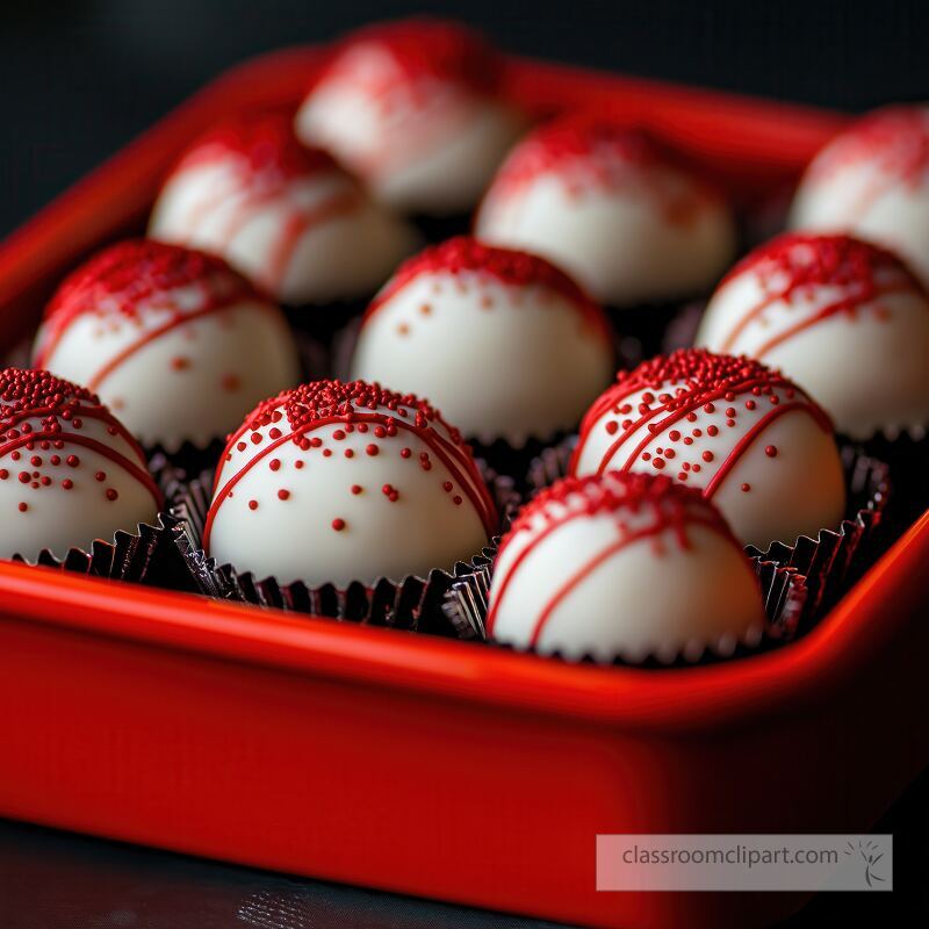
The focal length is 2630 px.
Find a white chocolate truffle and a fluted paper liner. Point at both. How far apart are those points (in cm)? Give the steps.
White chocolate truffle: pixel (347, 490), depth ≈ 30.4 cm
Fluted paper liner: pixel (330, 598), depth ≈ 30.5 cm
Offset in the image plane ≈ 1.3 cm
Depth offset = 30.5 - 30.4 = 0.1 cm
Straight-line distance = sqrt(offset in the image plane^2 + depth offset^2) = sqrt(1.3^2 + 0.1^2) = 1.3 cm
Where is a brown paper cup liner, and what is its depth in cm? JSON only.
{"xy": [773, 595], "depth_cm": 30.8}
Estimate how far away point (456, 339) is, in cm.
34.7
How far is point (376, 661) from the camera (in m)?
0.276
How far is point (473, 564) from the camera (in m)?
0.311
